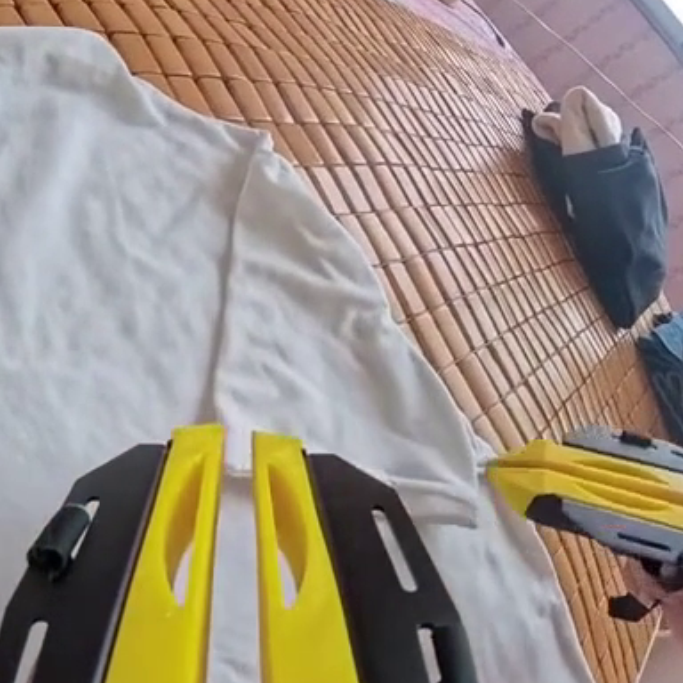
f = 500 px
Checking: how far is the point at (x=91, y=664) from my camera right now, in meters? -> 0.055m.
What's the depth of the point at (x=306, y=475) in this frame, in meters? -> Maybe 0.103m.
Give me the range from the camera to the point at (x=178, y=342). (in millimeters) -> It's about 222mm away.
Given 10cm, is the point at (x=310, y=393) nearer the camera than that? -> No
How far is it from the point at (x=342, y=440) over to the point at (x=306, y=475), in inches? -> Approximately 6.1in.
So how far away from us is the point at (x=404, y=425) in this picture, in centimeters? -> Approximately 28.2cm.
